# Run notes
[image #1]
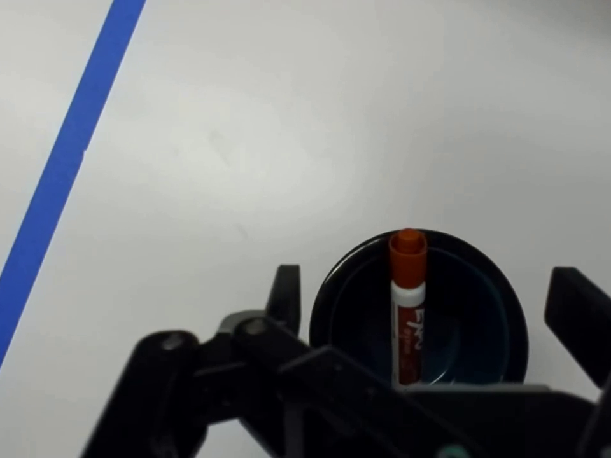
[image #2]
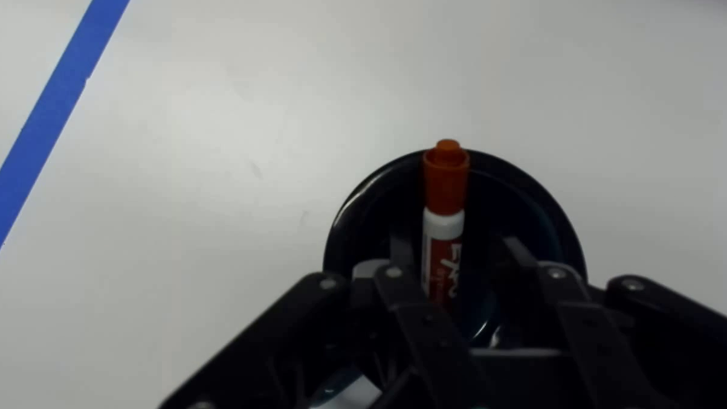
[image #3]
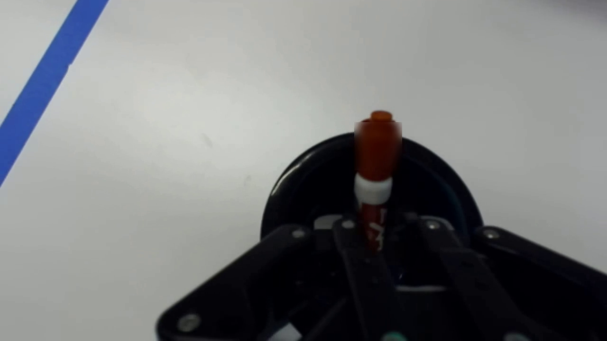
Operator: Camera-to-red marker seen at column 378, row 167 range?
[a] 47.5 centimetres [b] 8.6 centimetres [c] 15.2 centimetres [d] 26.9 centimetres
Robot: [c]
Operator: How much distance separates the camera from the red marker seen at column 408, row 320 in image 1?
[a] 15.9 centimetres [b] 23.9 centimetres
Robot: [b]
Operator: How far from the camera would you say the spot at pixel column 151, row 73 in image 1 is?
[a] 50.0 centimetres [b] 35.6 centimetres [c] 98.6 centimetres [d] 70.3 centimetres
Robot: [b]
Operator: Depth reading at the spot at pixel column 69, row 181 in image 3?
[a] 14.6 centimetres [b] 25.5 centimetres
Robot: [b]
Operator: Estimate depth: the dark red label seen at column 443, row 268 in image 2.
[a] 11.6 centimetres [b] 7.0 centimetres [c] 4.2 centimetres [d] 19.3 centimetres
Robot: [d]
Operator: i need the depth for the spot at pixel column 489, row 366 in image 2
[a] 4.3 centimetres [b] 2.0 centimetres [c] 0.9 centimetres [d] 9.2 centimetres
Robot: [d]
